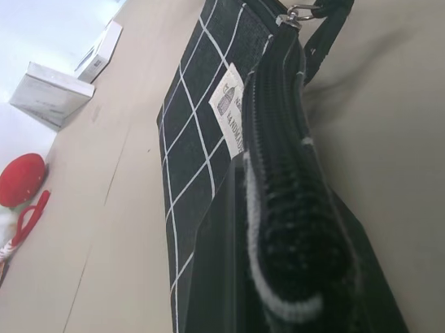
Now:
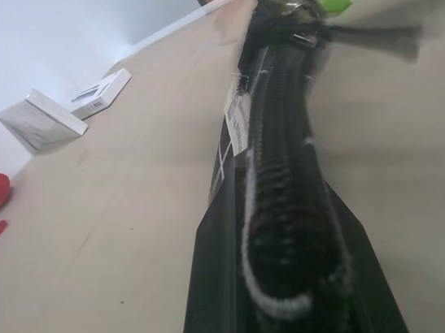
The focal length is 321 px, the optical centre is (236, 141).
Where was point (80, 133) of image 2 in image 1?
[90, 95]
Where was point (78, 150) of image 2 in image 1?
[91, 110]
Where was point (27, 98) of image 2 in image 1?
[26, 72]
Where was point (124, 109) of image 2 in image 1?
[122, 58]
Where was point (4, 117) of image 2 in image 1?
[17, 102]
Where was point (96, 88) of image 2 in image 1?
[92, 49]
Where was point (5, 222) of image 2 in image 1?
[48, 192]
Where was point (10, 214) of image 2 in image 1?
[51, 184]
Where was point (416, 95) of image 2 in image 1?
out of view
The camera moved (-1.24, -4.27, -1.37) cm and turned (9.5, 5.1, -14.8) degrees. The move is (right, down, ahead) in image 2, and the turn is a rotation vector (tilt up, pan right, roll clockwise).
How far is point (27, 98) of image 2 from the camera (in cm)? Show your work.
Match in image 1: (26, 72)
Lens distortion: small
Without the rotation = (26, 72) rotated by (-9.5, -5.1, 14.8) degrees = (11, 67)
Parallax in y = 67 - 98 = -31 px
Pixels from centre = 67 - 141 = -74 px
Depth = (focal length * move down - pixels from centre * move ahead) / parallax = (321 * (-4.27) - (-74) * (-1.37)) / (-31) = (-1370.67 - 101.38) / (-31) = -1472.05 / (-31) = 47.5 cm
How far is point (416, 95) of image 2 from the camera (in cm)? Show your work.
Match in image 1: out of view, so can't triangulate
Depth by eye ~ 18.9 cm
